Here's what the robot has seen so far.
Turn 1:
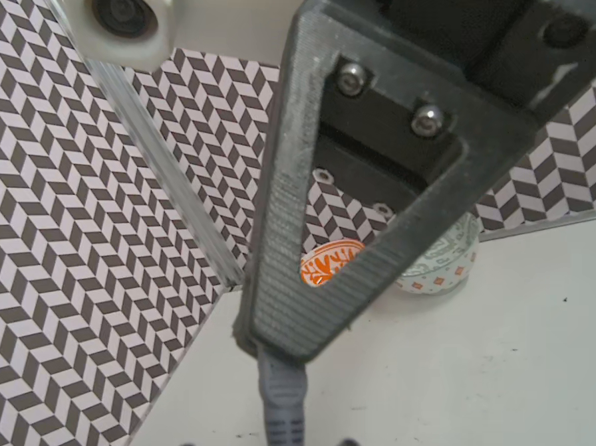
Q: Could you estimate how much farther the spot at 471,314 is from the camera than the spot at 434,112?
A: Approximately 0.368 m.
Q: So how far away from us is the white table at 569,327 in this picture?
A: Approximately 0.426 m.
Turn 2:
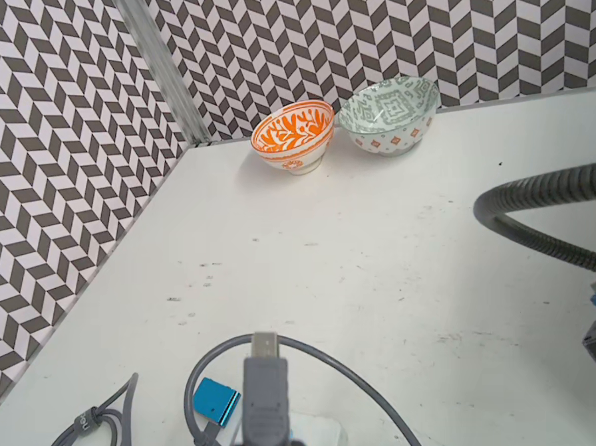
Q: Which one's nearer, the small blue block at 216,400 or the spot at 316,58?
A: The small blue block at 216,400.
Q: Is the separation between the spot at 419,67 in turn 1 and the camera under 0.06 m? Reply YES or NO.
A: NO.
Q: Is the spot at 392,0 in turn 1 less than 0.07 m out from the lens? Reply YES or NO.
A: NO.
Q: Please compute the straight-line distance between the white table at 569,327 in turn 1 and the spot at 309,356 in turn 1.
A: Approximately 0.401 m.
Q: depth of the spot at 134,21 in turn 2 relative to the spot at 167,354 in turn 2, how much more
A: Approximately 0.197 m.
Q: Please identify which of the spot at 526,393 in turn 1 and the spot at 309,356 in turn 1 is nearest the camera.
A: The spot at 309,356 in turn 1.
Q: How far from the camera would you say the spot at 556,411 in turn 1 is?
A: Approximately 0.374 m.
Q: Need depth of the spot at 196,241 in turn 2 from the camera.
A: Approximately 0.562 m.
